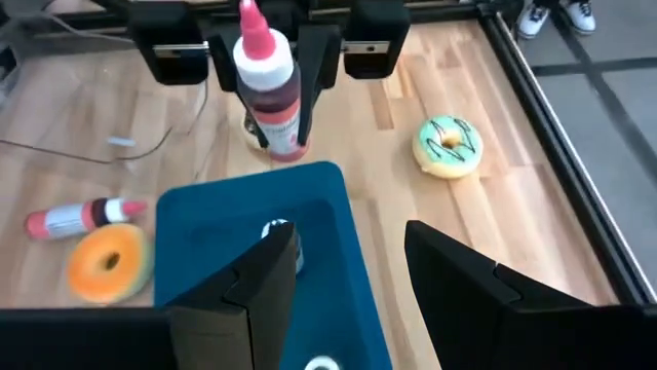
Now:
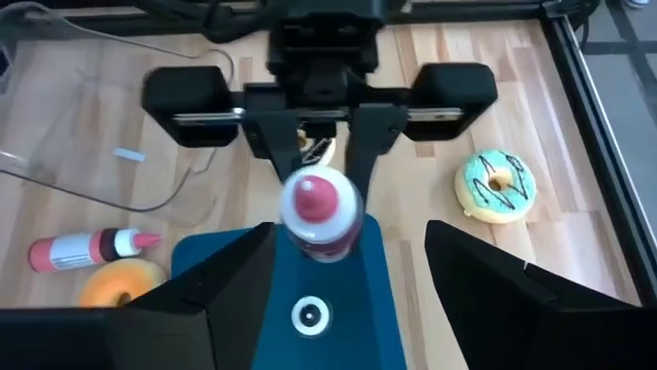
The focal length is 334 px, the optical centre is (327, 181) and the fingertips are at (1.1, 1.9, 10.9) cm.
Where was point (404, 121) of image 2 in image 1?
[340, 50]
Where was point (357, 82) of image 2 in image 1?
[302, 19]
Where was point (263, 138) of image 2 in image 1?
[227, 55]
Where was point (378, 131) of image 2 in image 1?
[316, 50]
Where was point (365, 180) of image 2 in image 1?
[308, 98]
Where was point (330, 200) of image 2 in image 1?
[268, 38]
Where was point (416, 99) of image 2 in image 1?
[351, 35]
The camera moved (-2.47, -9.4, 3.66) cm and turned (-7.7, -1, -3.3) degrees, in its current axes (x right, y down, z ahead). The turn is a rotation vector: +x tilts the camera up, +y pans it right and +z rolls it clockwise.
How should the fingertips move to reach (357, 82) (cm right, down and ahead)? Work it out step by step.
Same point in image 1: (302, 19)
Lens distortion: small
With the camera's turn undone = (302, 19) rotated by (7.7, 1, 3.3) degrees = (318, -42)
Disparity in y = -42 − 82 = -124 px
Pixels from centre = -42 − 181 = -223 px
Depth = (focal length × move down − pixels from centre × move ahead) / disparity = (334 × (-9.4) − (-223) × 3.66) / (-124) = (-3139.6 − (-816.18)) / (-124) = -2323.42 / (-124) = 18.7 cm
Right of the camera = (x − centre x) × depth / focal length = (357 − 327) × 18.7 / 334 = 1.7 cm
Down from the camera = (y − centre y) × depth / focal length = (82 − 181) × 18.7 / 334 = -5.5 cm
From the fingertips = (right, down, depth) − fingertips = (1.7, -5.5, 18.7) − (1.1, 1.9, 10.9) = (0.6, -7.4, 7.8) cm
Between the fingers? no
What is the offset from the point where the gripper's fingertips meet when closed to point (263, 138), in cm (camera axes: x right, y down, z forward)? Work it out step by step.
Same point in image 1: (227, 55)
Lens distortion: small
With the camera's turn undone = (227, 55) rotated by (7.7, 1, 3.3) degrees = (236, -4)
Disparity in y = -4 − 138 = -142 px
Pixels from centre = -4 − 181 = -185 px
Depth = (focal length × move down − pixels from centre × move ahead) / disparity = (334 × (-9.4) − (-185) × 3.66) / (-142) = (-3139.6 − (-677.1)) / (-142) = -2462.5 / (-142) = 17.3 cm
Right of the camera = (x − centre x) × depth / focal length = (263 − 327) × 17.3 / 334 = -3.3 cm
Down from the camera = (y − centre y) × depth / focal length = (138 − 181) × 17.3 / 334 = -2.2 cm
From the fingertips = (right, down, depth) − fingertips = (-3.3, -2.2, 17.3) − (1.1, 1.9, 10.9) = (-4.4, -4.1, 6.4) cm
Between the fingers? no
